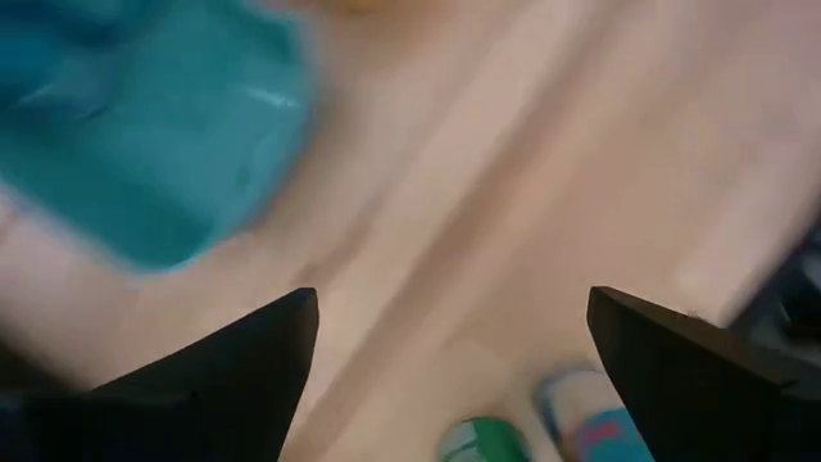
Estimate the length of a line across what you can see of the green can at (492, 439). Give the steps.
Physical size: about 5.0 cm
Endpoints: (444, 439), (522, 439)
Apparent size = 522 - 444 = 78 px
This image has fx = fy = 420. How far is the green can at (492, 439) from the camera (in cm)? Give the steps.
Distance from the camera = focal length * physical size / apparent size = 420 * 5.0 / 78 = 26.9 cm
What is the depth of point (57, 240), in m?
0.276
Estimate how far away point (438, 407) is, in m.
0.280
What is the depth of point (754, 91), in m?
0.257
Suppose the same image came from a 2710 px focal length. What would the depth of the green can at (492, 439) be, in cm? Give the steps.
Distance from the camera = focal length * physical size / apparent size = 2710 * 5.0 / 78 = 173.7 cm
